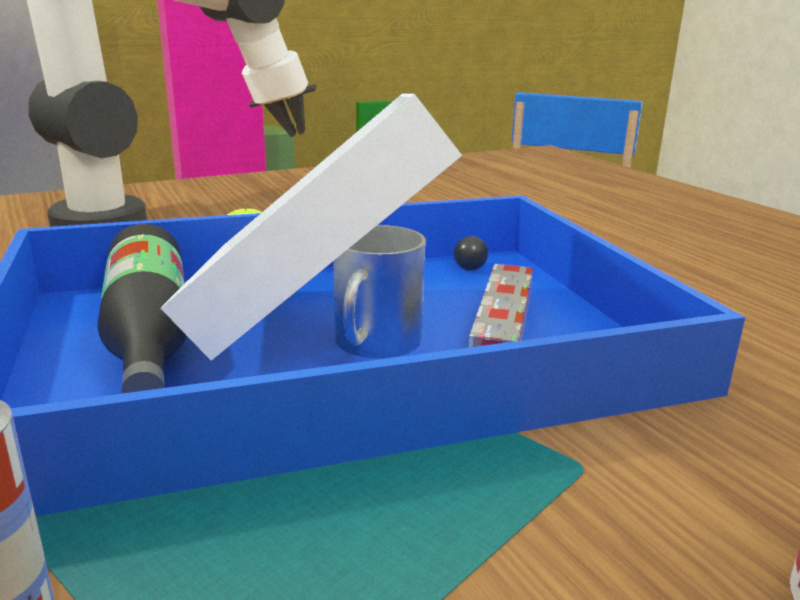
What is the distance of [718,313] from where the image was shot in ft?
1.968

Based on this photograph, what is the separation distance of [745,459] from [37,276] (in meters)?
0.713

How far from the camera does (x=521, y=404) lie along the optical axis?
1.793 feet

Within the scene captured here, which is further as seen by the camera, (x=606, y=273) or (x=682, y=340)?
(x=606, y=273)

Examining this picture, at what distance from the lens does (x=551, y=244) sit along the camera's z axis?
0.855m

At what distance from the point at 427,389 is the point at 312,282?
34.9 centimetres

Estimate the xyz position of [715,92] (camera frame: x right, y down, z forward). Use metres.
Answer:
(1.622, -1.067, 3.646)

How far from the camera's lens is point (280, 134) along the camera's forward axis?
7.931 feet

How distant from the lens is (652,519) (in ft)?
1.534

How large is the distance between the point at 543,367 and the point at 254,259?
0.235 metres

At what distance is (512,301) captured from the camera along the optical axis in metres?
0.694

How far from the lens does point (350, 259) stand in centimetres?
62.9

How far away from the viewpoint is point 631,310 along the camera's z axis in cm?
71.6

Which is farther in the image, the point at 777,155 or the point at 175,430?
the point at 777,155

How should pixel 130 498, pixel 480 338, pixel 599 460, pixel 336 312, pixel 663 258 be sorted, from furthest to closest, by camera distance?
pixel 663 258 → pixel 336 312 → pixel 480 338 → pixel 599 460 → pixel 130 498

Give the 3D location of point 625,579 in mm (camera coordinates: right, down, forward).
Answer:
(133, 165, 419)

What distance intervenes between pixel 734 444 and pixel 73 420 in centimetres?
47.6
